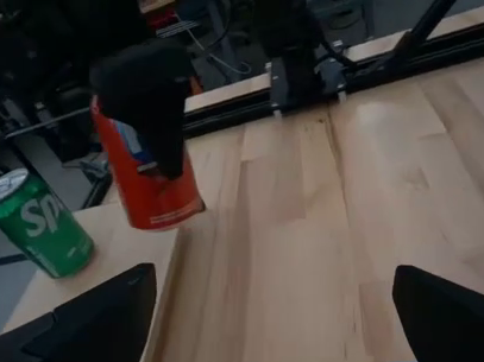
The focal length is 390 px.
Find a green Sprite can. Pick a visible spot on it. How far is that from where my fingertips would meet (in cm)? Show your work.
Where the fingertips would meet: at (279, 284), depth ~ 11.0 cm
Green Sprite can: at (39, 223), depth ~ 39.5 cm
Ahead = object depth - fingertip depth = 39.5 - 11.0 = 28.5 cm
Right of the fingertips ~ -22.1 cm
Down from the fingertips ~ -1.3 cm
Total distance = sqrt(ahead**2 + right**2 + down**2) = sqrt(28.5**2 + (-22.1)**2 + (-1.3)**2) = 36.1 cm
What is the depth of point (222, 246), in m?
0.469
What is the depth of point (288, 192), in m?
0.499
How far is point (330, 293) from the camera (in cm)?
36.9
